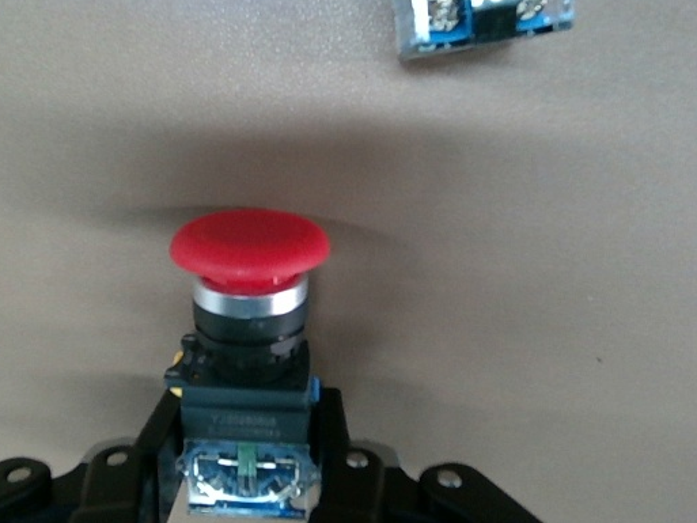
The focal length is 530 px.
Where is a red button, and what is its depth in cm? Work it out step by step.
Location: (246, 250)
Opposite edges: (170, 251), (328, 251)
Size in pixels = 328 - 170 = 158 px
Real size ≈ 3.7 cm
Depth = focal length × real size / size in pixels = 530 × 3.7 / 158 = 12.4 cm
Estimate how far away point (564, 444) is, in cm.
15.7
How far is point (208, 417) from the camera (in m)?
0.129
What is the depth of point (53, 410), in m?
0.169
